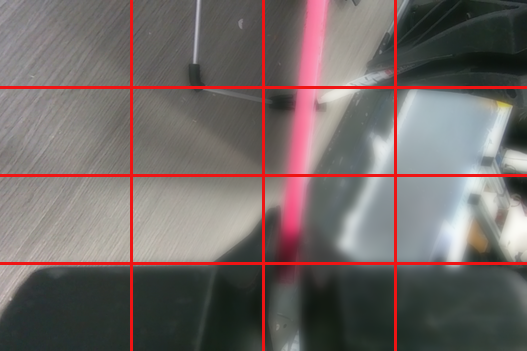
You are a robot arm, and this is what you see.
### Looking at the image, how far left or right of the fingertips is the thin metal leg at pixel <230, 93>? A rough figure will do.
left: 0.06 m

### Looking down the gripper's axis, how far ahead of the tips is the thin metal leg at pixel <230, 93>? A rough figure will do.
0.20 m

